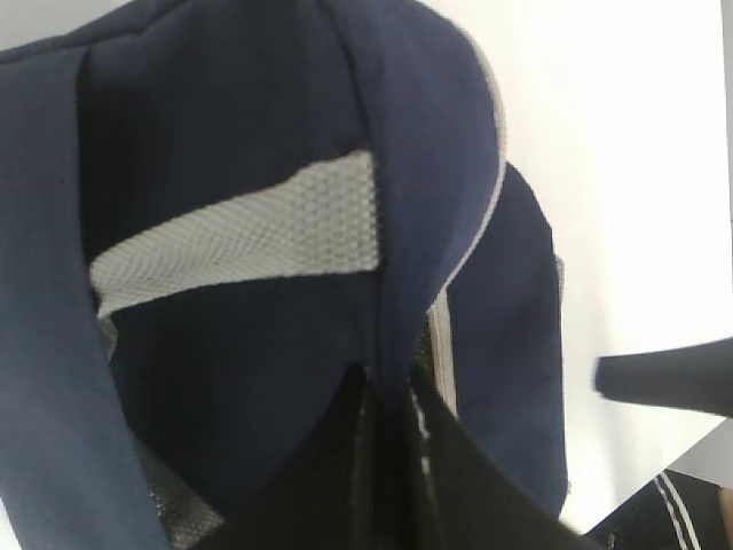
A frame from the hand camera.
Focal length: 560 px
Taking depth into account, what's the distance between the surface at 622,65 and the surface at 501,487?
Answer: Around 58.6 cm
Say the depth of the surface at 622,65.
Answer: Around 56.4 cm
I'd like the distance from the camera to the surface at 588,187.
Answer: Around 53.7 cm
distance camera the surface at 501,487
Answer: Around 7.4 cm
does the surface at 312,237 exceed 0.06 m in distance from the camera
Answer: Yes
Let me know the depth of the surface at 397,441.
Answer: Around 9.2 cm
